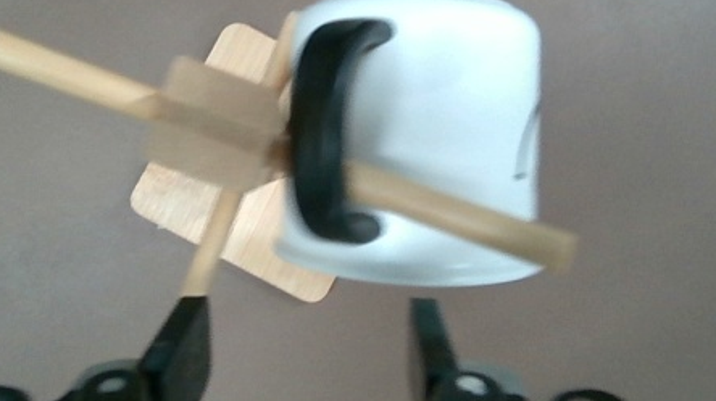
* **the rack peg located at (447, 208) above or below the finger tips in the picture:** Above
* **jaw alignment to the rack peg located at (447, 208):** Right by 3.5 cm, up by 4.0 cm
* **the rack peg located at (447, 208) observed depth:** 15.5 cm
